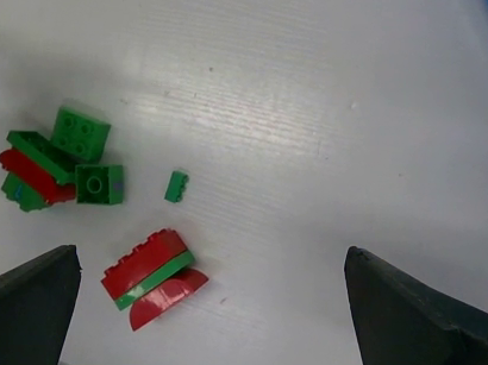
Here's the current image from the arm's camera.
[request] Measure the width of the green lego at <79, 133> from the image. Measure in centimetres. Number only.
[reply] 4.2
